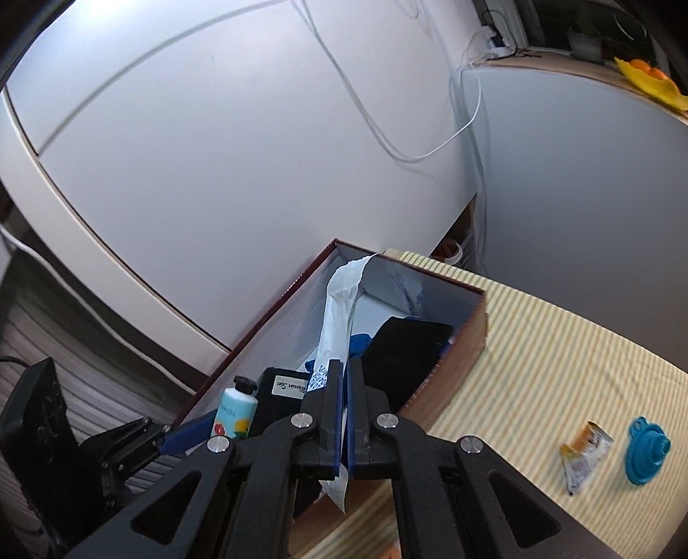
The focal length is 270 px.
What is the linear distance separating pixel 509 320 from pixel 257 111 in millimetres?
351

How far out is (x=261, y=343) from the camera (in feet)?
0.946

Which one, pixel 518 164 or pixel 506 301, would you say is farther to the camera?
pixel 518 164

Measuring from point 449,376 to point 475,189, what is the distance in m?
0.559

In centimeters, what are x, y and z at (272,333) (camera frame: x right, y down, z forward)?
(-8.1, 6.1, 29.4)

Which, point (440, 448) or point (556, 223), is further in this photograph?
point (556, 223)

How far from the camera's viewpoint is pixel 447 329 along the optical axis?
18.4 cm

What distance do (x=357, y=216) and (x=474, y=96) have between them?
38.3cm

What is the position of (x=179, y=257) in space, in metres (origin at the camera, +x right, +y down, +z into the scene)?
(-0.161, -0.024, 0.227)

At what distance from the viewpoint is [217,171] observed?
0.738ft

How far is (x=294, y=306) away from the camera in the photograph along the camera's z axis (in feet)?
0.991

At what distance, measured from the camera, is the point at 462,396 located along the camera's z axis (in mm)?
232

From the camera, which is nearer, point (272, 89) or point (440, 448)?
point (440, 448)

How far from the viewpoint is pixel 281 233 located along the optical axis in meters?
0.298

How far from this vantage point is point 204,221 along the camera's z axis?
0.233 m

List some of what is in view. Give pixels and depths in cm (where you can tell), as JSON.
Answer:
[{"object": "small crumpled sachet", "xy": [583, 457]}, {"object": "table", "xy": [540, 343], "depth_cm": 22.4}, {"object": "blue funnel", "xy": [646, 450]}]

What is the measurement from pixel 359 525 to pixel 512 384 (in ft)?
0.684

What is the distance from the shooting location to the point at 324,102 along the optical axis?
26.9 centimetres
